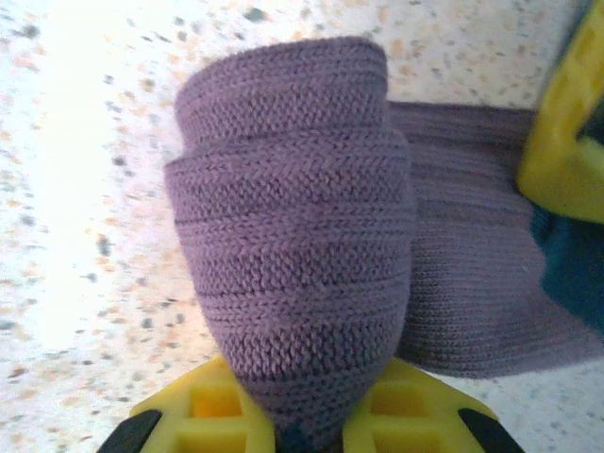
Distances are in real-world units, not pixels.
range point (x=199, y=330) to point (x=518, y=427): 123mm
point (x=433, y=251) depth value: 106mm
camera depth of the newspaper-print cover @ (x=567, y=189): Not visible
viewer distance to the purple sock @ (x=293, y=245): 57mm
